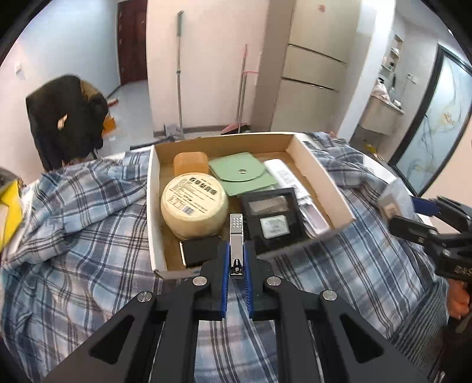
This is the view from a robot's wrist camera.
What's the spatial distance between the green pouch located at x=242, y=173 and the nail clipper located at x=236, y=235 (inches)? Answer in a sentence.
The actual distance between the green pouch located at x=242, y=173 and the nail clipper located at x=236, y=235 is close to 5.1 inches.

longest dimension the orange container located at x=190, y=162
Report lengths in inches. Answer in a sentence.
The span of the orange container located at x=190, y=162 along its longest direction is 1.6 inches.

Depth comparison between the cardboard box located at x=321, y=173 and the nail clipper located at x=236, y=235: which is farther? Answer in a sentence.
Comparing the nail clipper located at x=236, y=235 and the cardboard box located at x=321, y=173, the more distant object is the cardboard box.

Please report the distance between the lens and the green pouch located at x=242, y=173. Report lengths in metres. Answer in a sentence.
From the viewpoint of this photo, the green pouch located at x=242, y=173 is 0.241 metres away.

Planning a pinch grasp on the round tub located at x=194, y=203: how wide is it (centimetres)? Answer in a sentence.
The estimated width of the round tub located at x=194, y=203 is 6.9 centimetres.

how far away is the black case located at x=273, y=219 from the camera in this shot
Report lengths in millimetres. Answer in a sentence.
The black case located at x=273, y=219 has a depth from the camera of 180 millimetres.

